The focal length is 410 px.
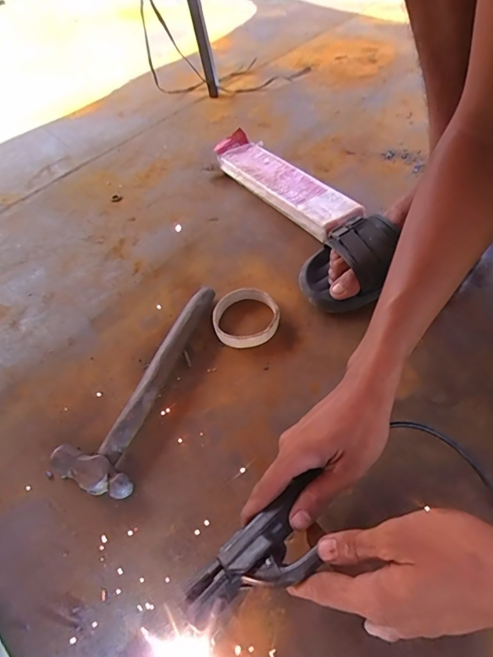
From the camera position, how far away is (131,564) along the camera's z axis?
14.68 inches

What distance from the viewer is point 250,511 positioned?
1.108 feet

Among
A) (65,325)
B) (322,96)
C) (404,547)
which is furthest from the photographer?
(322,96)

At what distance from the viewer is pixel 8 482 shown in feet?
1.44

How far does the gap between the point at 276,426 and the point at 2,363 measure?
36.6 cm

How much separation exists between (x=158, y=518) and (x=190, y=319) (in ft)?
0.77

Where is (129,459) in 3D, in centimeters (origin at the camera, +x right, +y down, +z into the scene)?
(-12.3, 13.8, 44.0)

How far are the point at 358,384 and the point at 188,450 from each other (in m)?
0.20

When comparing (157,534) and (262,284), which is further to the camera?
(262,284)

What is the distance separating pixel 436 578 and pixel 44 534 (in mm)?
347

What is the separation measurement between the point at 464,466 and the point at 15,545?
432 mm

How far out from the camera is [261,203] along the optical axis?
2.345 feet

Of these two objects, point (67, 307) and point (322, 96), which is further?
point (322, 96)

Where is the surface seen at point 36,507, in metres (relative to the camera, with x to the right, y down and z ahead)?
(-0.211, 0.179, 0.419)

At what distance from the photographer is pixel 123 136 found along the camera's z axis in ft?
3.15

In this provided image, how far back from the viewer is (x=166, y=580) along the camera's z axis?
356 millimetres

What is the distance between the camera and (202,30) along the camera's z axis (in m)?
0.93

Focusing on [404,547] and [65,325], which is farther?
[65,325]

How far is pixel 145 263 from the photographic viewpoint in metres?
0.64

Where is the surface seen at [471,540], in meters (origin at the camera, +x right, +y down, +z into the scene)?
(0.124, 0.117, 0.232)

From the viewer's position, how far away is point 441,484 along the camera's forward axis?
1.262ft

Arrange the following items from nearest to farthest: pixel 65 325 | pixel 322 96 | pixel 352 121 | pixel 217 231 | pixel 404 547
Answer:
1. pixel 404 547
2. pixel 65 325
3. pixel 217 231
4. pixel 352 121
5. pixel 322 96

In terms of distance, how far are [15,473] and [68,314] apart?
0.745 feet
